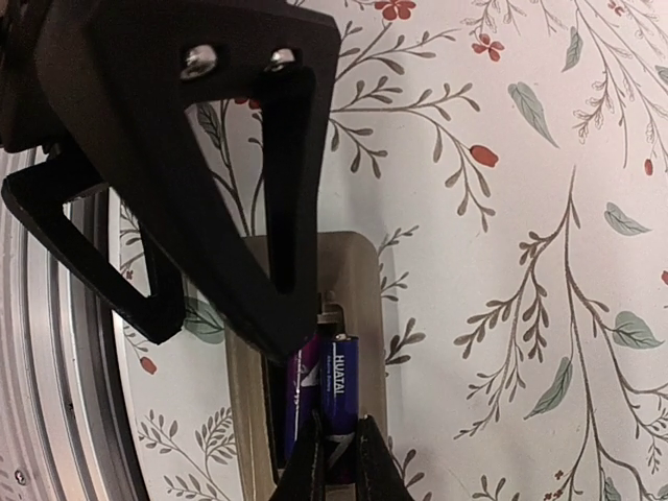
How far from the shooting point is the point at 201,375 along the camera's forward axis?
0.405 feet

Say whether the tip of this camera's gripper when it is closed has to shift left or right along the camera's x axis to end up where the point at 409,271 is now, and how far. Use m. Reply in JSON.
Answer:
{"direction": "right", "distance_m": 0.024}

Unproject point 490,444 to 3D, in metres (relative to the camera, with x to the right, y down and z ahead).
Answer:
(0.056, 0.071, 0.108)

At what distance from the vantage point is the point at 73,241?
0.296 feet

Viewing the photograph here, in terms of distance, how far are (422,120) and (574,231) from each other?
0.073 m

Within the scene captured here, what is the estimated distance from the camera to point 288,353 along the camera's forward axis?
7.8 centimetres

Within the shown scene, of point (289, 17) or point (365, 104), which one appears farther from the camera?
point (365, 104)

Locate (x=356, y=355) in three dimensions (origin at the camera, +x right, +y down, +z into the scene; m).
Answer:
(0.005, 0.028, 0.090)

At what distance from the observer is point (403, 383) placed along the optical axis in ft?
0.378

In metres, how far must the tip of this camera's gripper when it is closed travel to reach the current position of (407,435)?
0.034

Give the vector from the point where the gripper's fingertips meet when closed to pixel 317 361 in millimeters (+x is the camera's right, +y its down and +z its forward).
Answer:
(-6, -20, 5)

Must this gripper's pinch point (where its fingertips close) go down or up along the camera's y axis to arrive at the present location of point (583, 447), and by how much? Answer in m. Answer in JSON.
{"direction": "down", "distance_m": 0.027}

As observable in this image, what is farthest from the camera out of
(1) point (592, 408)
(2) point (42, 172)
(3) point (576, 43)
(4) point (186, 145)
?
(3) point (576, 43)

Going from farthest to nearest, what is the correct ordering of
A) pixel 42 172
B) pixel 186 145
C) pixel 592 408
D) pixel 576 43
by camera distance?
pixel 576 43
pixel 592 408
pixel 42 172
pixel 186 145

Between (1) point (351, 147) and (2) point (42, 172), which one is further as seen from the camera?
(1) point (351, 147)

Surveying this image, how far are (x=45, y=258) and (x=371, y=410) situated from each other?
17.1 cm

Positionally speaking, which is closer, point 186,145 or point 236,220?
point 186,145

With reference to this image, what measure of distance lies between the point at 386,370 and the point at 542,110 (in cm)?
12.0

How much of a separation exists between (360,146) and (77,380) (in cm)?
16.5

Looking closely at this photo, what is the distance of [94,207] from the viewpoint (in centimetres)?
14.3

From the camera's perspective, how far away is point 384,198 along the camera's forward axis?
0.125 meters

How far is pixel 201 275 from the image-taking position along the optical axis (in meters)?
0.061

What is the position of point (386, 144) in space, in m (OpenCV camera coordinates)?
(0.019, -0.038, 0.127)

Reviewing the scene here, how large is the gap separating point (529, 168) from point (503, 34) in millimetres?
67

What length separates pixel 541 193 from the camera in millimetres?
118

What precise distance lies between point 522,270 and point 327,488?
0.097 meters

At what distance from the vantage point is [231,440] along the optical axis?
0.119 metres
